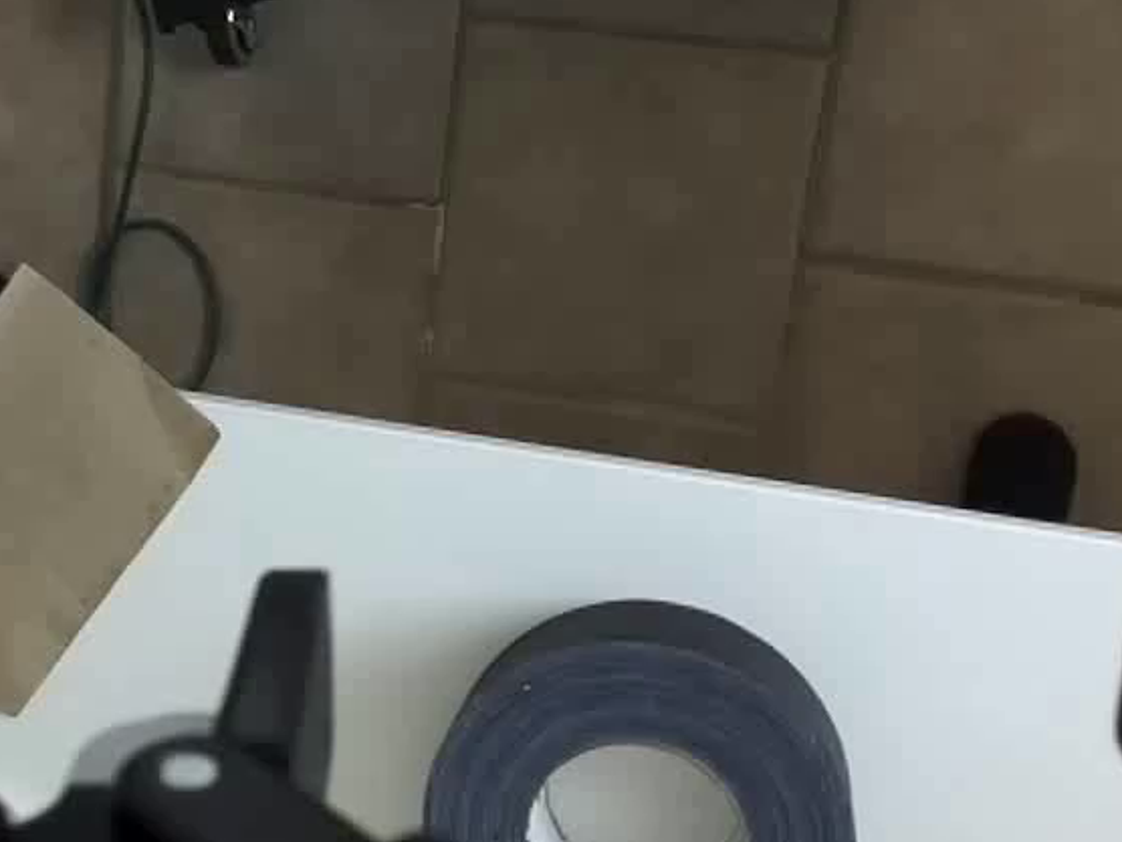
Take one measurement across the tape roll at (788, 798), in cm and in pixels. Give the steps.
Real size ≈ 14.8 cm
Opposite edges: (428, 775), (848, 775)
Apparent size = 848 − 428 = 420 px
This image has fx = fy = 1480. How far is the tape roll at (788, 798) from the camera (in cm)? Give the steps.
Depth = focal length × real size ÷ apparent size = 1480 × 14.8 ÷ 420 = 52.2 cm
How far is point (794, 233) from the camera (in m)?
1.30
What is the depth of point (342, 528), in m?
0.57
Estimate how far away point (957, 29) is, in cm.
124.1
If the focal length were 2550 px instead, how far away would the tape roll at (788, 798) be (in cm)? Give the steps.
Depth = focal length × real size ÷ apparent size = 2550 × 14.8 ÷ 420 = 89.9 cm
